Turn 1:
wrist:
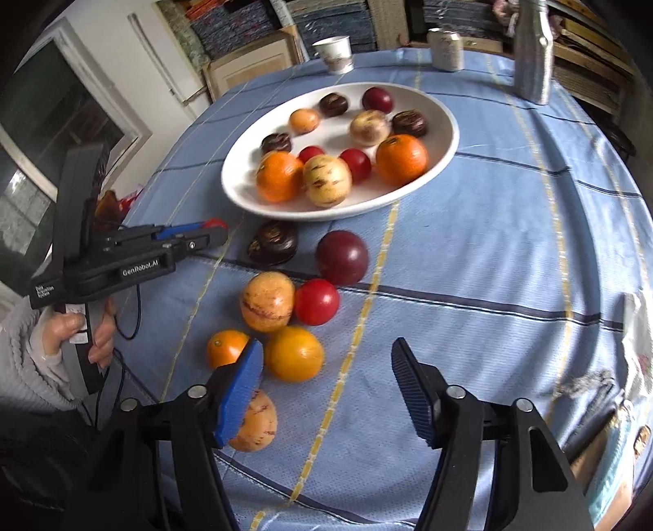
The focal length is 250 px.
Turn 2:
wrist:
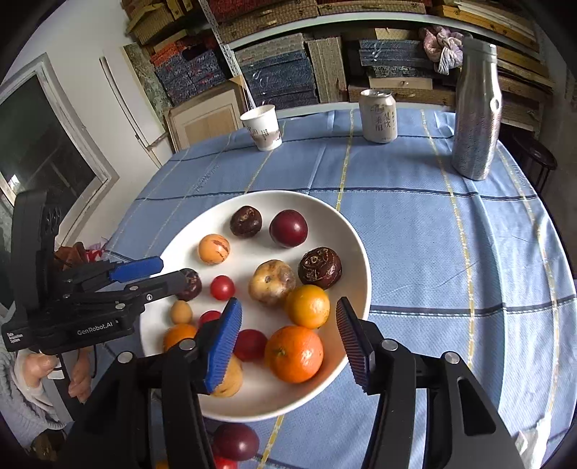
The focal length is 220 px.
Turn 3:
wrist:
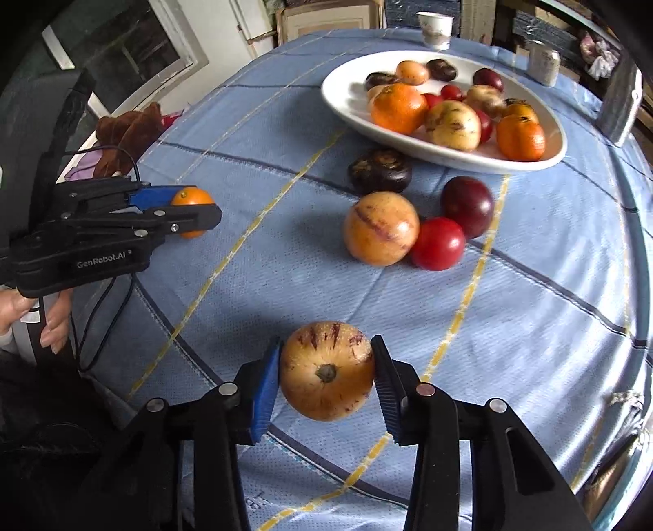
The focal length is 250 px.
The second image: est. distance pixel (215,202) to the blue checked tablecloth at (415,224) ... 0.310 metres.
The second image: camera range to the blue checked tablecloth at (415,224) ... 0.227 metres.
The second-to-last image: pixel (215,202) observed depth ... 0.364 metres.
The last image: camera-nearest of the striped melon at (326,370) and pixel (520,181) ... The striped melon at (326,370).
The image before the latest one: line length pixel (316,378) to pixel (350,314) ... 0.076 metres.
